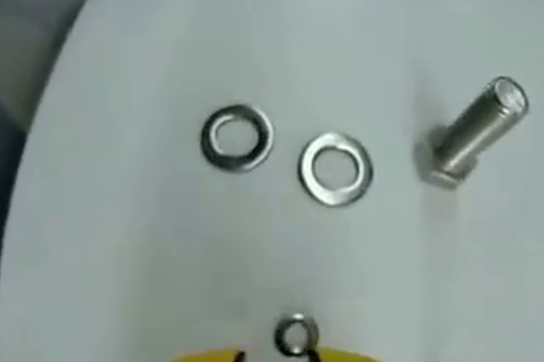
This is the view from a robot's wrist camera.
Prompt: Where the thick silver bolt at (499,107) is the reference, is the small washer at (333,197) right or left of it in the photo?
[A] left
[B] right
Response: A

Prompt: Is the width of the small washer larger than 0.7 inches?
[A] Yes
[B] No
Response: A

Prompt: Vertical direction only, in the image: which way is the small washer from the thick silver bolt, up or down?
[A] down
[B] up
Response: A

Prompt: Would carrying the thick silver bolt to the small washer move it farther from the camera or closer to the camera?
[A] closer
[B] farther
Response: B

